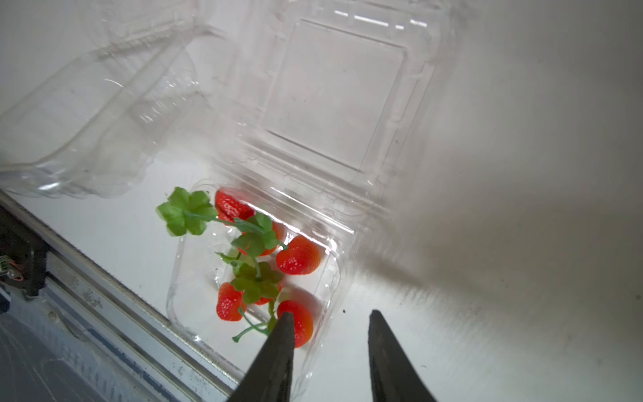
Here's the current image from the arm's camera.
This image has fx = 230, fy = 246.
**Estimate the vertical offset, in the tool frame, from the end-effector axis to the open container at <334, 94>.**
8.0cm up.

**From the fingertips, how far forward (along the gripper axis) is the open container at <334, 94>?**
7.8cm.

